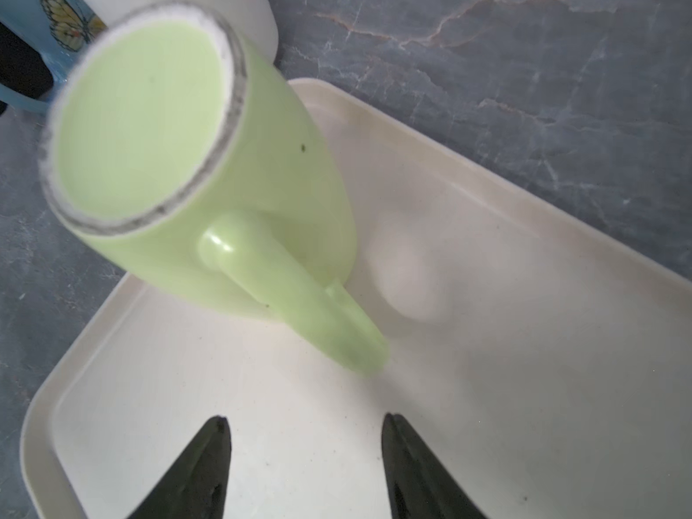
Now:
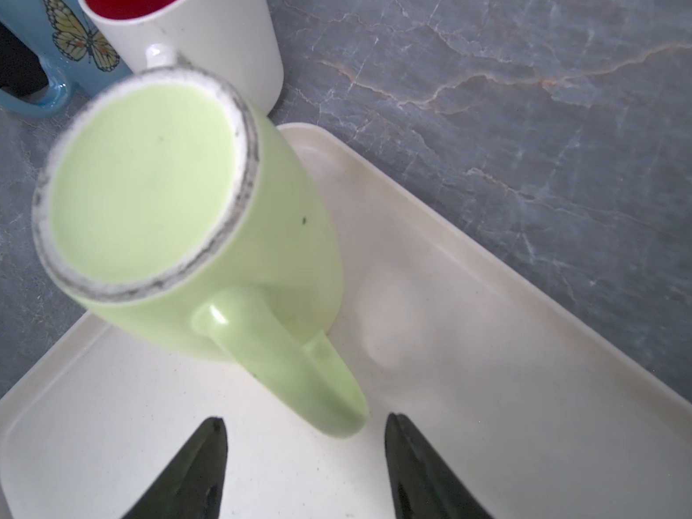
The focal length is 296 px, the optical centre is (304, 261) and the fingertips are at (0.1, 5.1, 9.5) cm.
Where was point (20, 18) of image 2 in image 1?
[16, 13]
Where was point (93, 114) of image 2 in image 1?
[86, 66]
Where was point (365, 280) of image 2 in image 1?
[379, 229]
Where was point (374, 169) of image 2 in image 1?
[378, 113]
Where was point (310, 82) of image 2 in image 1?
[306, 37]
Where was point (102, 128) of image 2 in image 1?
[96, 79]
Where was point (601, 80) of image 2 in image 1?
out of view
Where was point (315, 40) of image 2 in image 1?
out of view
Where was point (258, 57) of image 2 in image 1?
[250, 18]
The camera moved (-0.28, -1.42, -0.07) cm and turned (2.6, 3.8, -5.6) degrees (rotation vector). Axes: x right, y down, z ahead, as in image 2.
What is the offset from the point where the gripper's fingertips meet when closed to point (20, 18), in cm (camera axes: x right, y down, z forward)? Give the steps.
In image 1: (16, 13)
Lens distortion: small
Without the rotation = (16, 13) rotated by (-2.6, -3.8, 5.6) degrees = (14, -8)
Parallax in y = -8 - 18 = -26 px
Pixels from centre = -8 - 261 = -269 px
Depth = (focal length * move down - pixels from centre * move ahead) / parallax = (296 * (-1.42) - (-269) * (-0.07)) / (-26) = (-420.32 - 18.83) / (-26) = -439.15 / (-26) = 16.9 cm
Right of the camera ≈ -16.3 cm
Down from the camera ≈ -13.0 cm
Offset = (right, down, depth) - fingertips = (-16.3, -13.0, 16.9) - (0.1, 5.1, 9.5) = (-16.4, -18.1, 7.4) cm
Would closing now pinch that exact spot? no
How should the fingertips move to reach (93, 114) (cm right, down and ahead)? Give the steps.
In image 1: (86, 66)
Lens distortion: small
Without the rotation = (86, 66) rotated by (-2.6, -3.8, 5.6) degrees = (82, 54)
Parallax in y = 54 - 114 = -60 px
Pixels from centre = 54 - 261 = -207 px
Depth = (focal length * move down - pixels from centre * move ahead) / parallax = (296 * (-1.42) - (-207) * (-0.07)) / (-60) = (-420.32 - 14.49) / (-60) = -434.81 / (-60) = 7.2 cm
Right of the camera ≈ -5.2 cm
Down from the camera ≈ -3.4 cm
Offset = (right, down, depth) - fingertips = (-5.2, -3.4, 7.2) - (0.1, 5.1, 9.5) = (-5.3, -8.5, -2.3) cm
Would closing now pinch that exact spot? no
